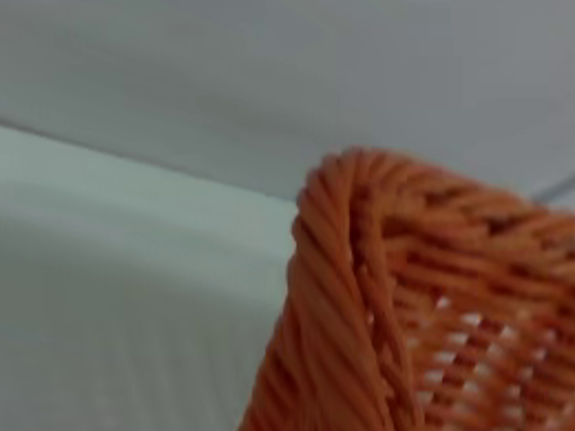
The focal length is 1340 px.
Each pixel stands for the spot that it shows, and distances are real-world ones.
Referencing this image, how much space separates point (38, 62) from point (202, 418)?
100mm

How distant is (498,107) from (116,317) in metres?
0.128

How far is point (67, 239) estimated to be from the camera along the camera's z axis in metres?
0.344

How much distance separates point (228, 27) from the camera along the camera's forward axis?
33.4 centimetres

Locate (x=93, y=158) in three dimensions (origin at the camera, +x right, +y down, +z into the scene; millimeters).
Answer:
(-52, -16, 365)

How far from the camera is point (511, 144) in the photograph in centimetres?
41.5

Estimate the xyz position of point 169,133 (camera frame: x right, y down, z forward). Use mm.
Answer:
(-32, -23, 372)

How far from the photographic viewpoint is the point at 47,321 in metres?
0.326

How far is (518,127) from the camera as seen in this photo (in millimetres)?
406

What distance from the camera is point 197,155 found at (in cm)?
38.4

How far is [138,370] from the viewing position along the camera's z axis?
13.35 inches

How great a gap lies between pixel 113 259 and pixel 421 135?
103 millimetres

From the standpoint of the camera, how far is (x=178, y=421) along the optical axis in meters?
0.341

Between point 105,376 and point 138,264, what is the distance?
0.039 m

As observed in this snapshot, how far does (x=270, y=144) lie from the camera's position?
1.271 feet

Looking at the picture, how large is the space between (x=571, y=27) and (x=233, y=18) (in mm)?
92

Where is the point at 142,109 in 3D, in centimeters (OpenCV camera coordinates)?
(-3.8, -2.8, 35.8)
